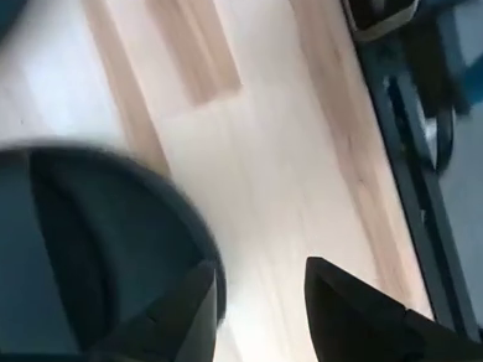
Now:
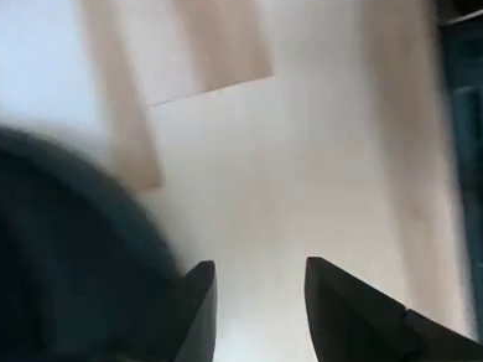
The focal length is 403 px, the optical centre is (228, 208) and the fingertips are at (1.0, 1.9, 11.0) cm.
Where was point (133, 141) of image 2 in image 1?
[150, 147]
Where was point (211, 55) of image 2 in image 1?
[196, 81]
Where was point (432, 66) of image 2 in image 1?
[356, 71]
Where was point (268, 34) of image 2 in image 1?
[234, 61]
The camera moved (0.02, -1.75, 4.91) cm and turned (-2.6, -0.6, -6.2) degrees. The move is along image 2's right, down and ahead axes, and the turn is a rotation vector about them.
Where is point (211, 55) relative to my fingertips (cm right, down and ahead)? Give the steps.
Same point in image 1: (196, 81)
Lens distortion: small
Without the rotation = (196, 81) rotated by (2.6, 0.6, 6.2) degrees = (215, 58)
Disparity in x = 215 - 211 = 4 px, too small to triangulate
Estimated depth ≈ 12.9 cm
Right of the camera = (x - centre x) * depth / focal length = (211 - 228) * 12.9 / 403 = -0.5 cm
Down from the camera = (y - centre y) * depth / focal length = (55 - 208) * 12.9 / 403 = -4.9 cm
Offset = (right, down, depth) - fingertips = (-0.5, -4.9, 12.9) - (1.0, 1.9, 11.0) = (-1.5, -6.8, 1.9) cm
Between the fingers? no
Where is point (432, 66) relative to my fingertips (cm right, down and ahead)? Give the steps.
Same point in image 1: (356, 71)
Lens distortion: small
Without the rotation = (356, 71) rotated by (2.6, 0.6, 6.2) degrees = (378, 65)
Disparity in x = 378 - 432 = -54 px
Pixels from centre = 378 - 228 = 150 px
Depth = (focal length * move right - pixels from centre * move ahead) / disparity = (403 * 0.02 - 150 * 4.91) / (-54) = (8.06 - 736.5) / (-54) = -728.44 / (-54) = 13.5 cm
Right of the camera = (x - centre x) * depth / focal length = (432 - 228) * 13.5 / 403 = 6.8 cm
Down from the camera = (y - centre y) * depth / focal length = (66 - 208) * 13.5 / 403 = -4.8 cm
Offset = (right, down, depth) - fingertips = (6.8, -4.8, 13.5) - (1.0, 1.9, 11.0) = (5.8, -6.7, 2.5) cm
Between the fingers? no
